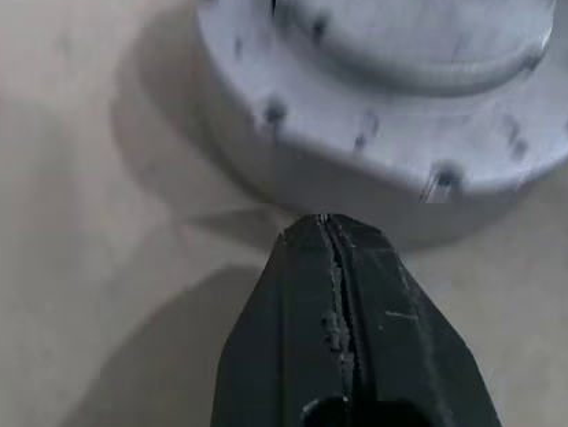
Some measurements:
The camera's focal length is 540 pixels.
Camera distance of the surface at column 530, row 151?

Approximately 0.103 m.

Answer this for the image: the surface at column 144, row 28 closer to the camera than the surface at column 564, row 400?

No.

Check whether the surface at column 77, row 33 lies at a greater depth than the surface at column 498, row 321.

Yes.

